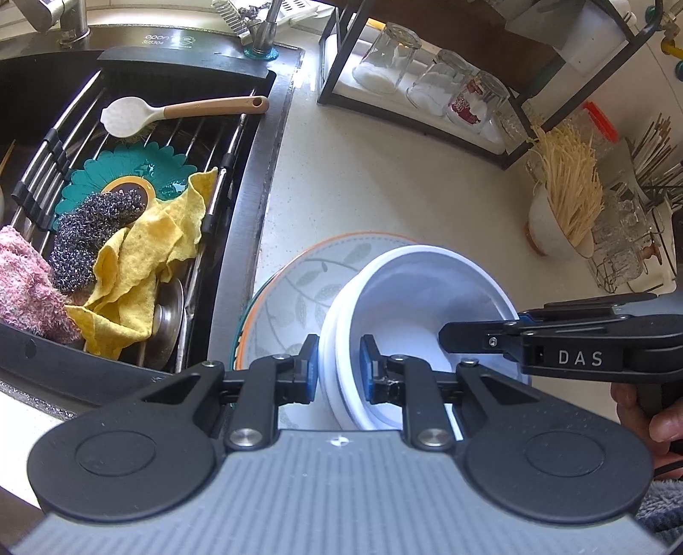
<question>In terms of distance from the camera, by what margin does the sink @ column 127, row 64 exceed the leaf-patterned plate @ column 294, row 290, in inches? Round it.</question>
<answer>3</answer>
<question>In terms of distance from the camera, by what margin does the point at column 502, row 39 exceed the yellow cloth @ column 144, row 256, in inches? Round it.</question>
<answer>3</answer>
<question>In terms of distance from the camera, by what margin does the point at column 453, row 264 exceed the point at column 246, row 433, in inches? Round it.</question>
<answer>4</answer>
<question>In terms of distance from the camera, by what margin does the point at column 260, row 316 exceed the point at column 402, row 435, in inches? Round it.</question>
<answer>4</answer>
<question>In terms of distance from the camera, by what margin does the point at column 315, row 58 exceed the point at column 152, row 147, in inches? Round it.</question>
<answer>2</answer>
